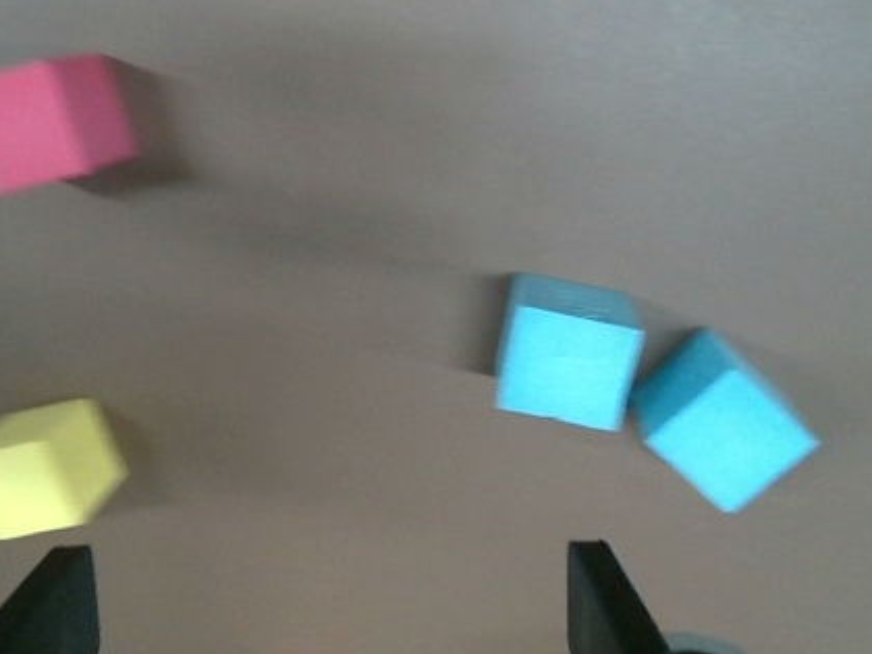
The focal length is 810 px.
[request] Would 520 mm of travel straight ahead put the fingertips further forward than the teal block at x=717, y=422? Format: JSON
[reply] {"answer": true}
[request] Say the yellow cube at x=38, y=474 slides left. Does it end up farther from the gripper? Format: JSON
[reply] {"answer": true}
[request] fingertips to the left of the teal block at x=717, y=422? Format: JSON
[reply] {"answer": true}
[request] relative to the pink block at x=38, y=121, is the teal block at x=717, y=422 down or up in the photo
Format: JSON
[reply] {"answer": "down"}
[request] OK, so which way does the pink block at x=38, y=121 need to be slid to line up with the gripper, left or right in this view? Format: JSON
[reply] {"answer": "right"}
